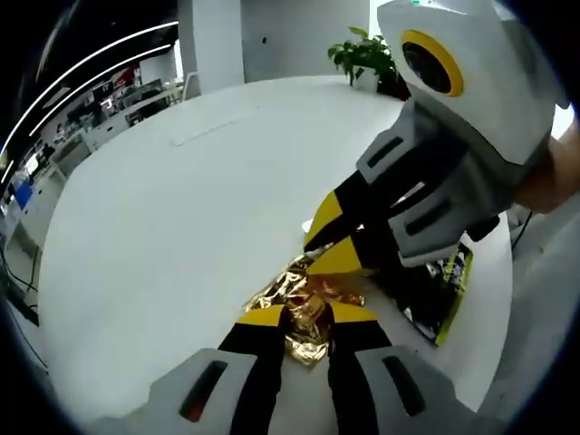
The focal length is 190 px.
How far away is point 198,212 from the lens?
0.618 ft

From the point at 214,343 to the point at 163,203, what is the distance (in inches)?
7.03

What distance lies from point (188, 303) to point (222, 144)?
0.864 feet

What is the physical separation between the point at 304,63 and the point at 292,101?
2.475 m

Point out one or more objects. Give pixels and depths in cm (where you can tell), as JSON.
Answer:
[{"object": "broad white worktop", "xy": [182, 207], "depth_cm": 19.4}, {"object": "crumpled gold foil wrapper", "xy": [304, 314], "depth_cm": 11.8}, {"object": "potted green plant", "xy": [362, 56]}]

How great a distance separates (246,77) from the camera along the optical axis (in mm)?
2774

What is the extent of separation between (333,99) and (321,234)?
0.581 metres

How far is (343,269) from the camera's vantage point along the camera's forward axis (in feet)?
0.346

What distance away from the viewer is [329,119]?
14.93 inches

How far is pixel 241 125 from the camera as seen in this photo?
35.9 centimetres

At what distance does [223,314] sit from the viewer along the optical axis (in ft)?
0.394

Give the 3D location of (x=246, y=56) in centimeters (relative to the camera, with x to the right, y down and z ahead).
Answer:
(-83.8, -284.7, 243.7)

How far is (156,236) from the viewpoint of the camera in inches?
6.53

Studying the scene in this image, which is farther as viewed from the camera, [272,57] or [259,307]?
[272,57]

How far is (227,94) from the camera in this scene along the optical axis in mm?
659

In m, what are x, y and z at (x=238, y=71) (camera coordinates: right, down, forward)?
(-0.817, -2.156, 2.141)

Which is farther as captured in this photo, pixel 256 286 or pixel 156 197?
pixel 156 197

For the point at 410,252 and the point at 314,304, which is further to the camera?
the point at 314,304
